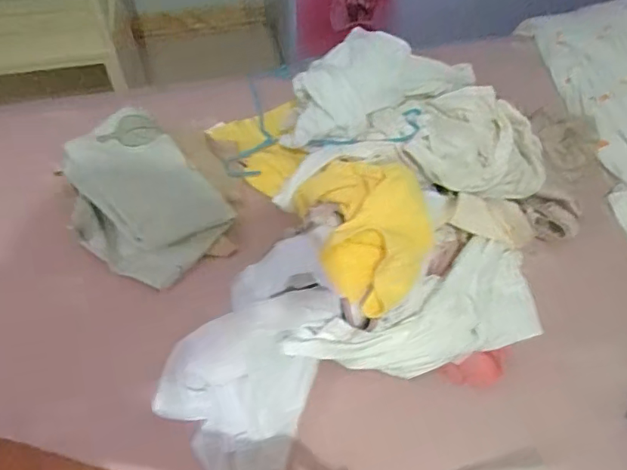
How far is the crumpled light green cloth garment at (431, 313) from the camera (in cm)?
66.7
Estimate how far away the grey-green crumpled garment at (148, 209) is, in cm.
76.9
